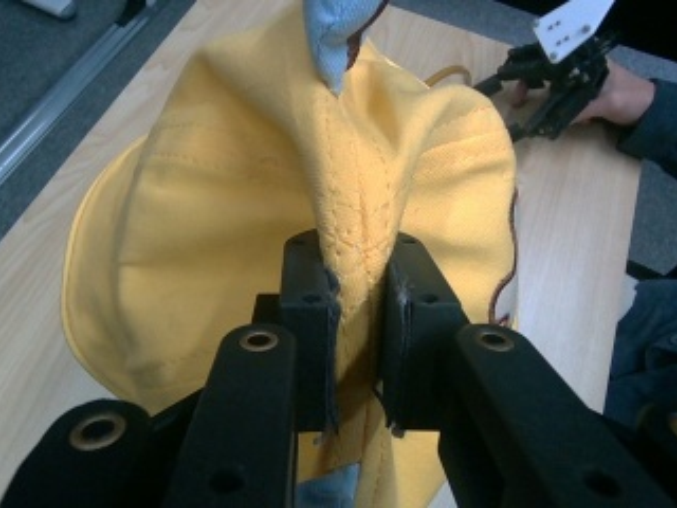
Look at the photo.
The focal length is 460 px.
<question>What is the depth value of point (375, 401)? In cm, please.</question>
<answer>9.9 cm</answer>
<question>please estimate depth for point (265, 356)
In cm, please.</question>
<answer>7.0 cm</answer>
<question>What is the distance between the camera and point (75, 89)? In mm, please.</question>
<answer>1296 mm</answer>
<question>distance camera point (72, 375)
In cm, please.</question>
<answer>39.7 cm</answer>
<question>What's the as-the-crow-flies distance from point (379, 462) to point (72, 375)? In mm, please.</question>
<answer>393 mm</answer>
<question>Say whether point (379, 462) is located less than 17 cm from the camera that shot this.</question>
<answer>Yes</answer>
